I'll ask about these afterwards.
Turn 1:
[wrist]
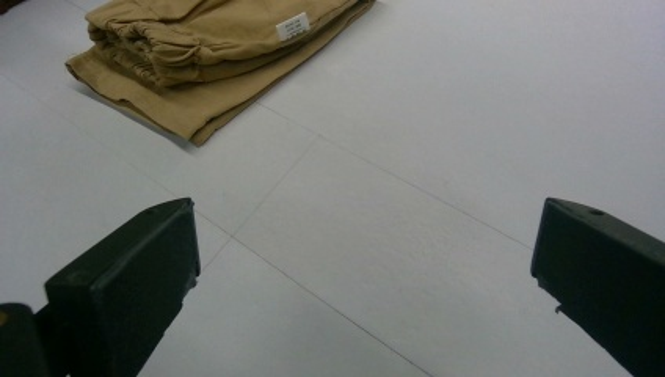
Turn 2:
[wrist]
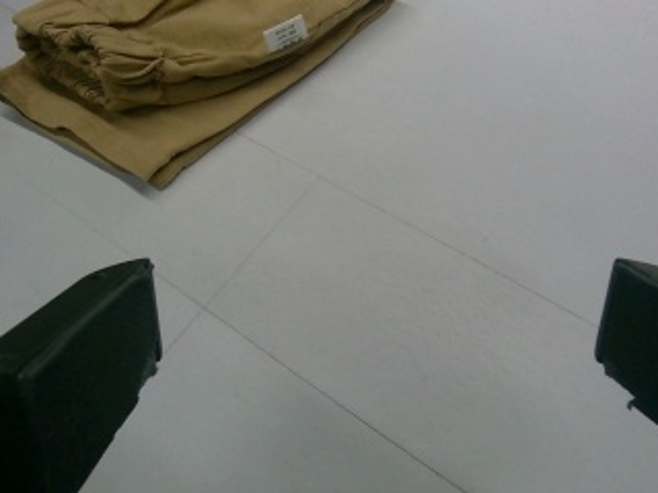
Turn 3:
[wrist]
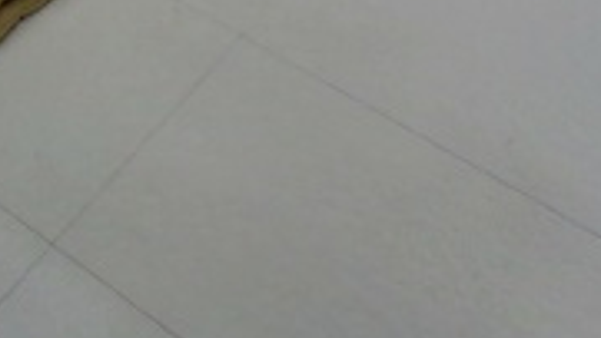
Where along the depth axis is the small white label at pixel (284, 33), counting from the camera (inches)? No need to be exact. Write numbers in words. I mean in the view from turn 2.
ten inches

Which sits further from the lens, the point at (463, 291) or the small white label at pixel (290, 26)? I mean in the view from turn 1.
the small white label at pixel (290, 26)

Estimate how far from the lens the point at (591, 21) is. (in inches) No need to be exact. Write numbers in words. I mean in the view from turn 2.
twelve inches

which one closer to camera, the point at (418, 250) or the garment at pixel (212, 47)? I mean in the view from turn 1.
the point at (418, 250)

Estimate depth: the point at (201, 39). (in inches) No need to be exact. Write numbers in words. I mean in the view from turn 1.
ten inches

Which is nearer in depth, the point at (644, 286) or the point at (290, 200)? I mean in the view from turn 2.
the point at (644, 286)

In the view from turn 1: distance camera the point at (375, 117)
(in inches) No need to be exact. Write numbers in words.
ten inches

